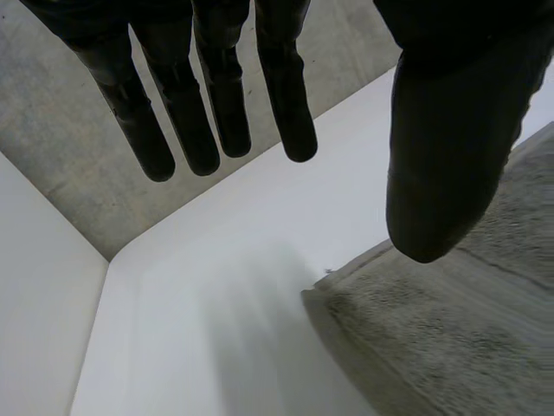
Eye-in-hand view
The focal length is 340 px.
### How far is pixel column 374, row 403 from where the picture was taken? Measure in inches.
about 6.6 inches

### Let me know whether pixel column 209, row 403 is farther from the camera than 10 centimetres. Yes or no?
yes

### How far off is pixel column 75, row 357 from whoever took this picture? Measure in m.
about 0.347 metres

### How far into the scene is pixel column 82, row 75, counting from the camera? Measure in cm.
about 49.0 centimetres

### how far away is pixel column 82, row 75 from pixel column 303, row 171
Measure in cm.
about 35.1 centimetres

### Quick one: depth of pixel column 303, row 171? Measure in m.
about 0.450 metres

